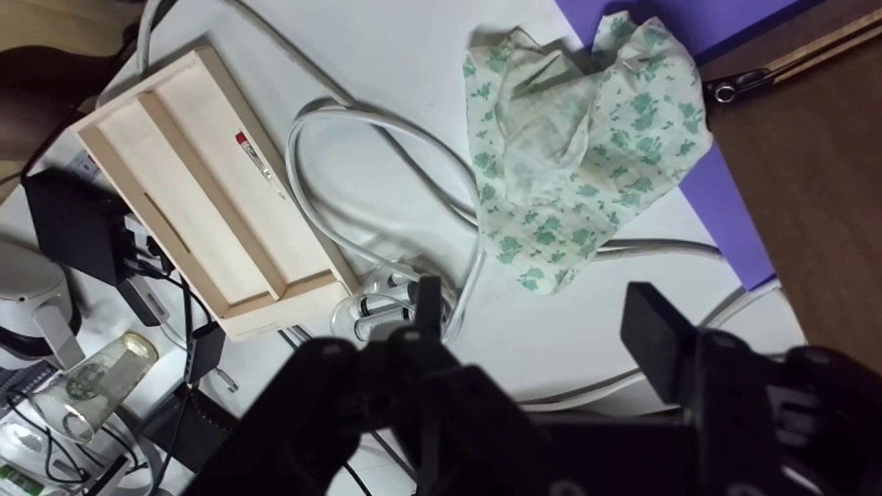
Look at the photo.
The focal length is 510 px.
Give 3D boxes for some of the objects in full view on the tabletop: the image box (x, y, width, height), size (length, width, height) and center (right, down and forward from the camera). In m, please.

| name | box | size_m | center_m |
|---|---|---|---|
| wooden tray | [72, 48, 285, 290] | [0.285, 0.200, 0.032] | [-0.230, -0.037, 0.540] |

